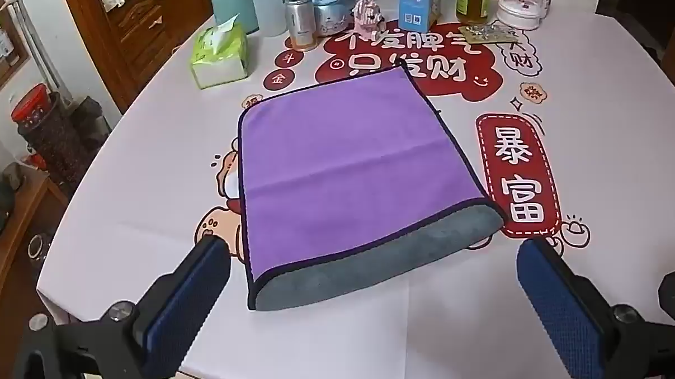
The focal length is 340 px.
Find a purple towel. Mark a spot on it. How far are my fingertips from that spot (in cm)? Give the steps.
Where the fingertips would meet: at (369, 230), depth ≈ 13.1 cm
Purple towel: at (339, 165), depth ≈ 44.1 cm
Forward = object depth - fingertip depth = 44.1 - 13.1 = 31.0 cm
Right of the fingertips ≈ -3.9 cm
Down from the fingertips ≈ -0.3 cm
Total distance = sqrt(forward^2 + right^2 + down^2) = sqrt(31.0^2 + (-3.9)^2 + (-0.3)^2) = 31.2 cm
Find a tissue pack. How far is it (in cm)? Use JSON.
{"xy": [220, 53], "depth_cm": 55.9}
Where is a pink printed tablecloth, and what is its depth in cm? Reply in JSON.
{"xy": [624, 154], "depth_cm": 43.3}
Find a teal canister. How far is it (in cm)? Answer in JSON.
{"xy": [234, 0], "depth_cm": 64.5}
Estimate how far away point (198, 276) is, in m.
0.087
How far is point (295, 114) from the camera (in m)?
0.512
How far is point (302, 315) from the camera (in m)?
0.312
